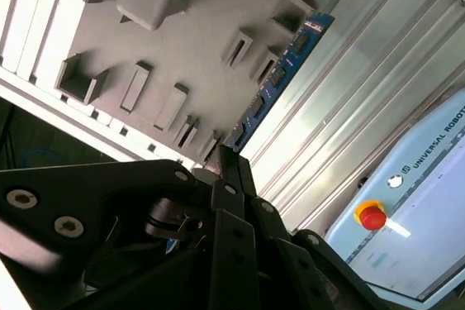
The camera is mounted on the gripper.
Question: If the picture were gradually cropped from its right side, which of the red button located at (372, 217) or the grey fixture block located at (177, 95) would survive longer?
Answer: the grey fixture block

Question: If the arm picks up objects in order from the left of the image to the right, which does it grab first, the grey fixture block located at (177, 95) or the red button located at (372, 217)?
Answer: the grey fixture block

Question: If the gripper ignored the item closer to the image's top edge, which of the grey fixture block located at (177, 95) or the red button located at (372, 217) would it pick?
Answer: the red button

